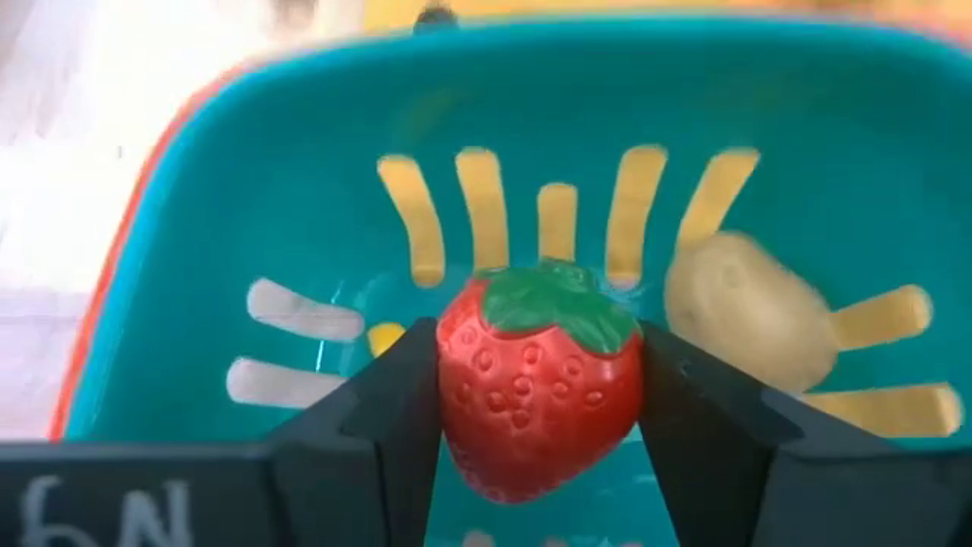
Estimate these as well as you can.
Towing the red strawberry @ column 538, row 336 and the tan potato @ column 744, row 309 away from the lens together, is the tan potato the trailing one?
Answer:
no
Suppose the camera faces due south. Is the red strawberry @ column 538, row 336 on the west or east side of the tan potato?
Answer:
east
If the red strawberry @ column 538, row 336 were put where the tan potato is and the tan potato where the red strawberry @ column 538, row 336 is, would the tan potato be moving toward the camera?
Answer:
yes
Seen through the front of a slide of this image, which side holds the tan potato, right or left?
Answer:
right
